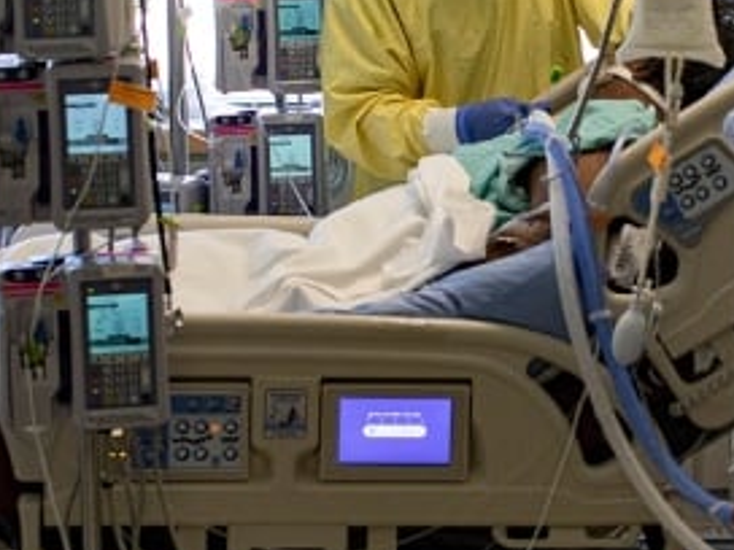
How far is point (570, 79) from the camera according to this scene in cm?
401

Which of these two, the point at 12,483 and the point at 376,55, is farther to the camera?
the point at 376,55

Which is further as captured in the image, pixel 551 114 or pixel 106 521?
pixel 551 114

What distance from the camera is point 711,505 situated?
322 cm

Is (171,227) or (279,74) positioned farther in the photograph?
(279,74)

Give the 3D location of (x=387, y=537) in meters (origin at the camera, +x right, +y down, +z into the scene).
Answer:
(0.03, 0.35, 3.36)

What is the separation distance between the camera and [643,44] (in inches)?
115

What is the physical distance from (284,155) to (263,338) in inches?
54.8

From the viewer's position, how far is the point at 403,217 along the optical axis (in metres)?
3.81

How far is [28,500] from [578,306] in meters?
0.77

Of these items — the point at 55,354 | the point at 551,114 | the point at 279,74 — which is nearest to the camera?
the point at 55,354

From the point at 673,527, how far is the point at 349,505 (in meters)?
0.43

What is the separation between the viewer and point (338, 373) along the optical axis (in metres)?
3.29

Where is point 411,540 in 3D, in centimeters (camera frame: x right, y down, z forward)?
(6, 36, 338)

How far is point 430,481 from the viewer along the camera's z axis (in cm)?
330

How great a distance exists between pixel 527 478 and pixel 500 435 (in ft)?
0.22

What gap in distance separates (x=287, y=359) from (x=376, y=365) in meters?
0.12

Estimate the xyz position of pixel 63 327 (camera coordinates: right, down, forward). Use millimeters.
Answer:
(-380, 66, 3189)

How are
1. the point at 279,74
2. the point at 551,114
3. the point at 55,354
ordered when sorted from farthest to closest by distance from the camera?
1. the point at 279,74
2. the point at 551,114
3. the point at 55,354

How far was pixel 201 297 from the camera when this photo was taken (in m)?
3.67

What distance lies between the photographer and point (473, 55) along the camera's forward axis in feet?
15.2

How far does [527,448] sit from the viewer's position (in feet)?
10.8

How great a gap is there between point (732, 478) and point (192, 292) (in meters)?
0.83
